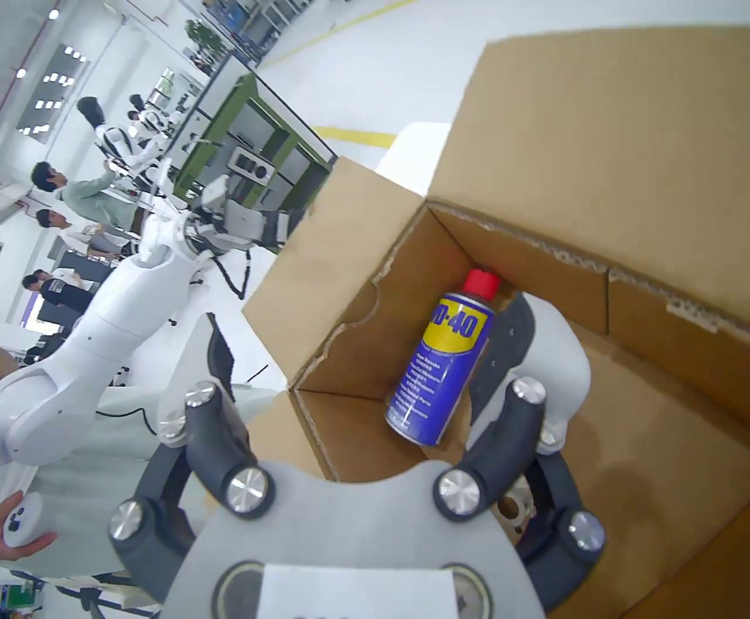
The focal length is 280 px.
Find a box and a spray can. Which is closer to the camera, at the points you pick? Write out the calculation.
Box: at (592, 174), depth: about 14.3 cm
Spray can: at (425, 398), depth: about 27.6 cm
Depths: 14.3 < 27.6
Closer: box
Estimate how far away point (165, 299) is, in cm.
40.0
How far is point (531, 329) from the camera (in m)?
0.08
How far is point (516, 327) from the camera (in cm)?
8.9
